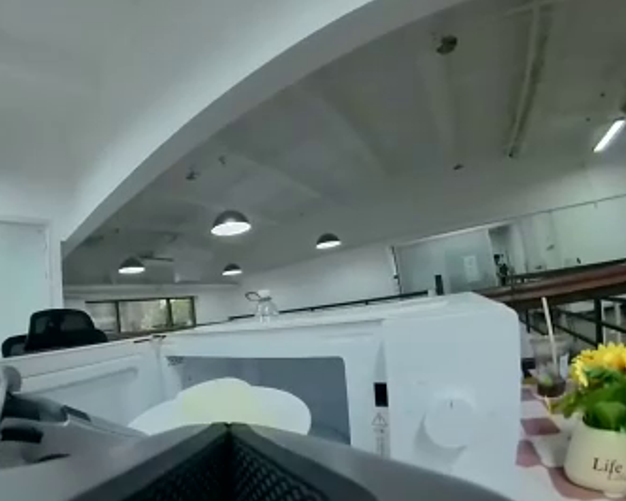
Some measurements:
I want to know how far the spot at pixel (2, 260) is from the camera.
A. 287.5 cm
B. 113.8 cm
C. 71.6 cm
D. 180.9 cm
D. 180.9 cm
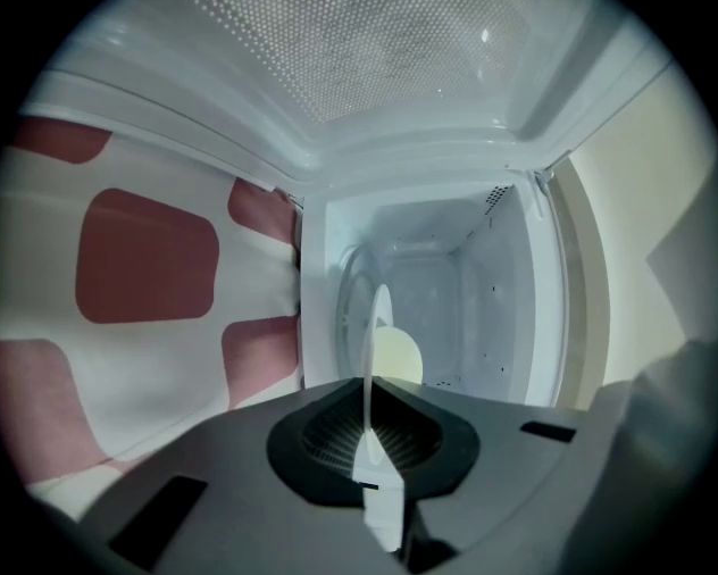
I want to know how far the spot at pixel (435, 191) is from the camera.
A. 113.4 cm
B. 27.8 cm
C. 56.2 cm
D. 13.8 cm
D. 13.8 cm
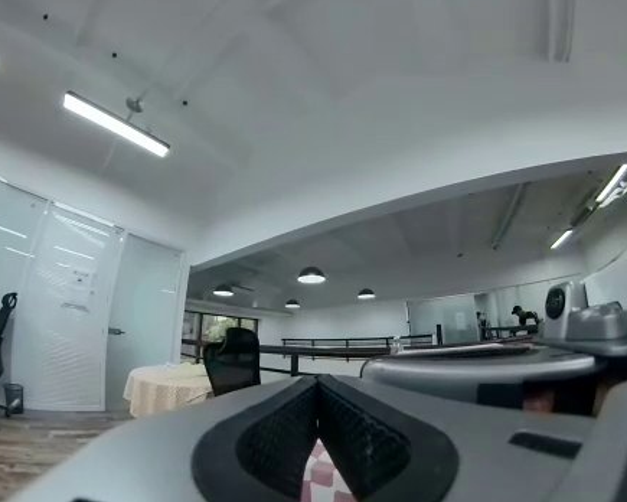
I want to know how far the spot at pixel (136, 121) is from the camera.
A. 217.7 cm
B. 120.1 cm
A. 217.7 cm
